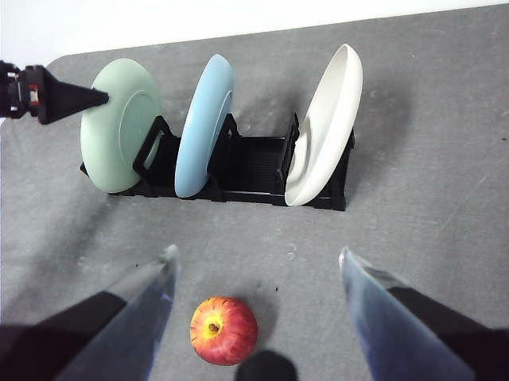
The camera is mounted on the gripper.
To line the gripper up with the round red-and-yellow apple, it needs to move 1.5 inches left.
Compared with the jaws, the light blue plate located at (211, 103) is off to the left.
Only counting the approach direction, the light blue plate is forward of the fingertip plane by 11.7 inches.
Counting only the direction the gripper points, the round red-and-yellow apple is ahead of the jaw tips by 6.9 inches.
